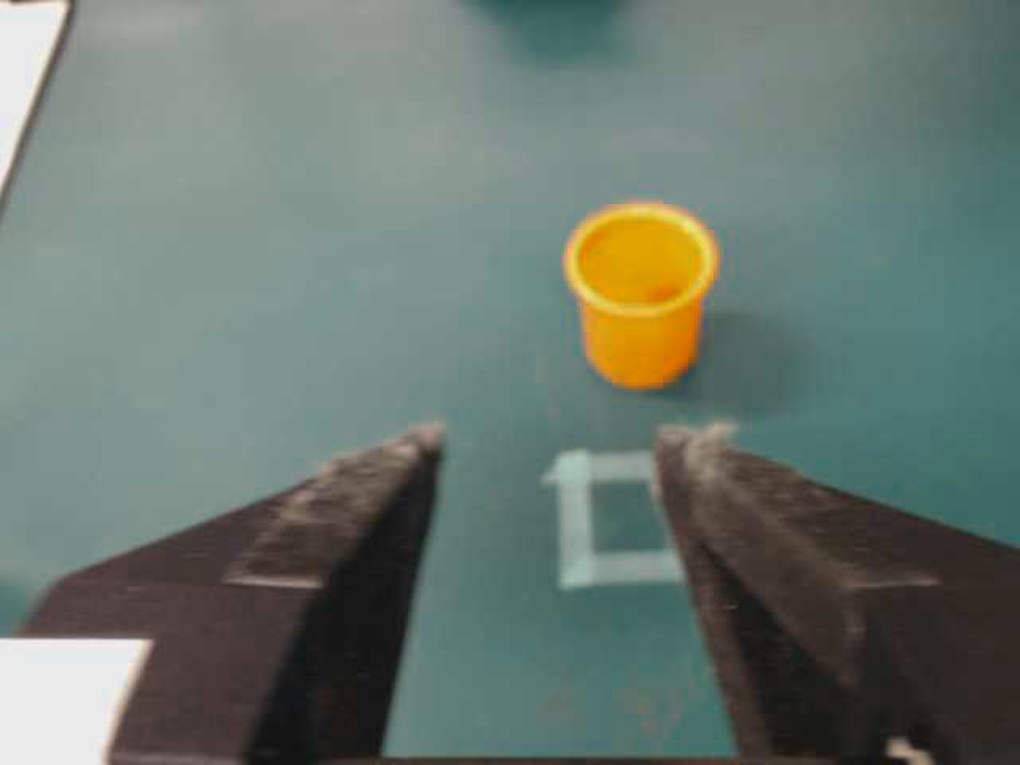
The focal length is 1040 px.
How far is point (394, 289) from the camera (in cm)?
48.3
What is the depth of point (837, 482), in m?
0.407
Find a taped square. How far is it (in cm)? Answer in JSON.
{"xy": [606, 517], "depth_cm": 40.8}
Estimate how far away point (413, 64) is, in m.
0.570
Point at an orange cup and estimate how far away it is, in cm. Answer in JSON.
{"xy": [638, 294], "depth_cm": 44.7}
